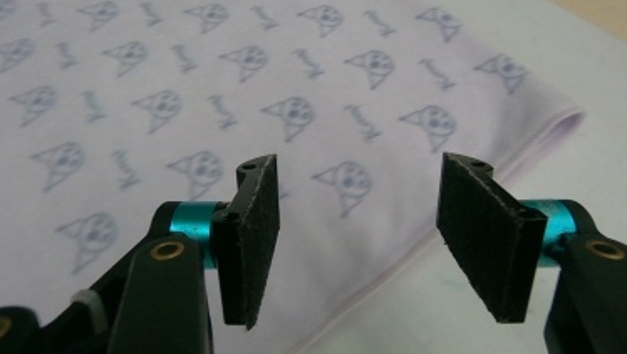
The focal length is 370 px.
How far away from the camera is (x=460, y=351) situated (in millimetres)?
153

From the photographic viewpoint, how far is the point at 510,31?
24.0 cm

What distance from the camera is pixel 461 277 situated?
0.17 meters

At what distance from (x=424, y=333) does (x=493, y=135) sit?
0.11m

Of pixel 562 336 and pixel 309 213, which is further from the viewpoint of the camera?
pixel 309 213

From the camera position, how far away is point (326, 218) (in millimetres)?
182

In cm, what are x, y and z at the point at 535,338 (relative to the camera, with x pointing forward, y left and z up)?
(15.5, -9.6, -6.9)

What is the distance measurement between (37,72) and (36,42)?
3.0cm

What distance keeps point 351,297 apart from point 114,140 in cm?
15.8

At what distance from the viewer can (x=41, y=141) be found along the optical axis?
0.700ft

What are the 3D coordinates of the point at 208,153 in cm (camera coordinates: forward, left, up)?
(20.4, 5.8, 1.3)

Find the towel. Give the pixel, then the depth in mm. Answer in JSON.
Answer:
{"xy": [218, 94], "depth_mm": 222}

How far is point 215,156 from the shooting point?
0.20 meters

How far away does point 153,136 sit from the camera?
211mm

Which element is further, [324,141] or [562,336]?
[324,141]

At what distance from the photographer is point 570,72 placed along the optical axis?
0.22 meters

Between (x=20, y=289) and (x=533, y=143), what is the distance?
270 mm
